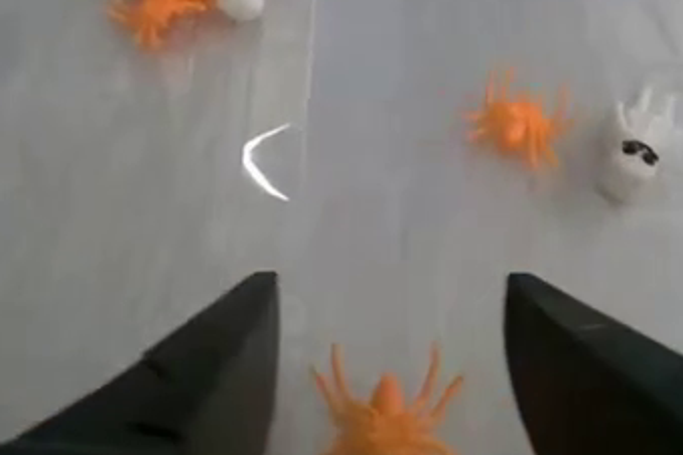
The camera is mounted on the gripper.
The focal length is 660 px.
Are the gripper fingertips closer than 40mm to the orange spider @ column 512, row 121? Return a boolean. false
